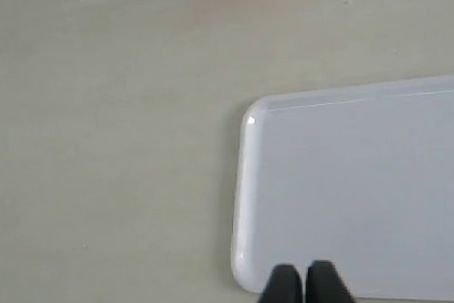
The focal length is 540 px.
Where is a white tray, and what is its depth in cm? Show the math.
Position in the image: (392, 180)
Endpoints: (380, 84), (380, 296)
Size in pixels = 296 − 84 = 212 px
True size ≈ 19.8 cm
Distance = focal length × true size ÷ size in pixels = 540 × 19.8 ÷ 212 = 50.4 cm
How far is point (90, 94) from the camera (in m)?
0.676
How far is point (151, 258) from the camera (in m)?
0.571
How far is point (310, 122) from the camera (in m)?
0.548
